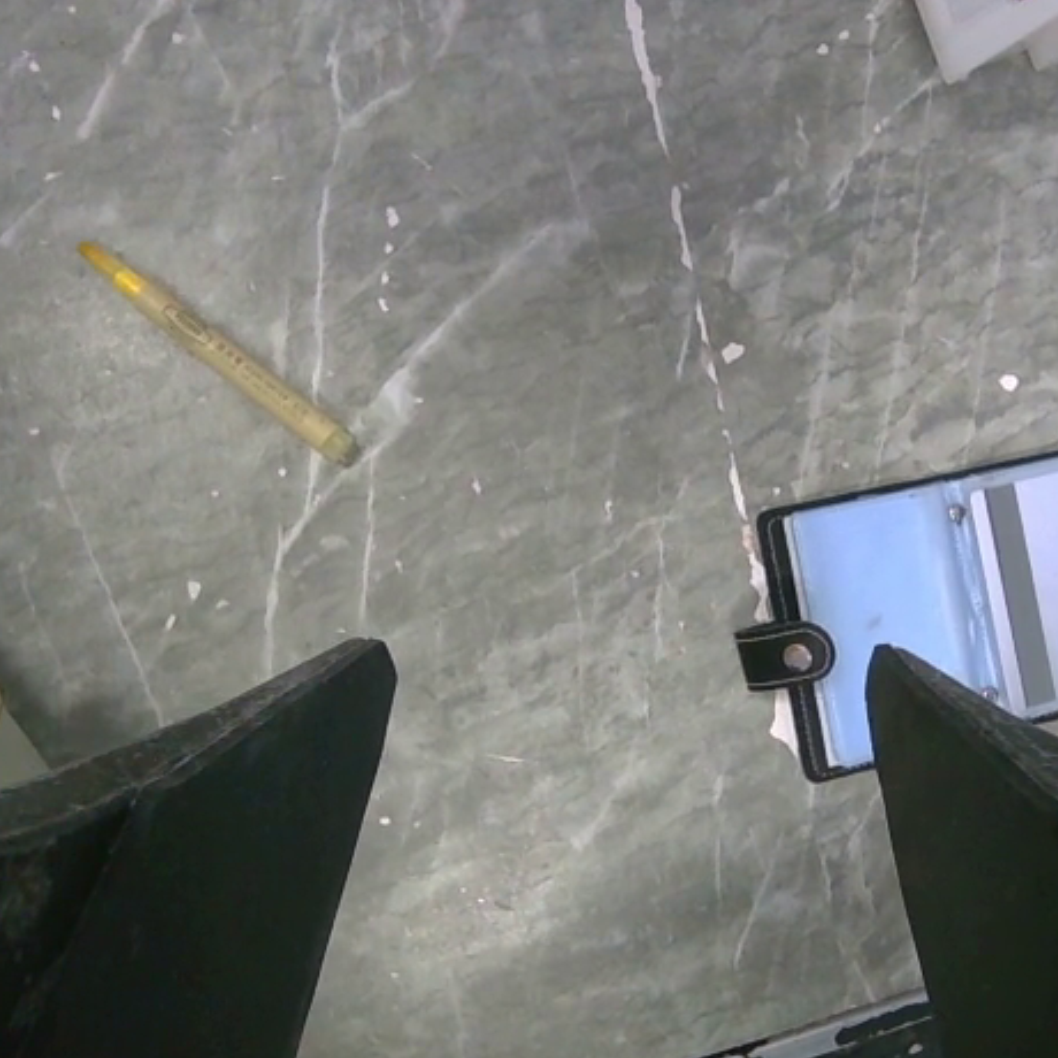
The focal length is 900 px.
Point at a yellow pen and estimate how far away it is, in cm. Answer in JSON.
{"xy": [146, 295], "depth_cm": 29.2}
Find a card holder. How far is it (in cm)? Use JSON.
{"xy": [1010, 571], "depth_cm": 34.4}
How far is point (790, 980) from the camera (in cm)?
34.0
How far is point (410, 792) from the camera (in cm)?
31.5
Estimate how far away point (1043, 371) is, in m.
0.356
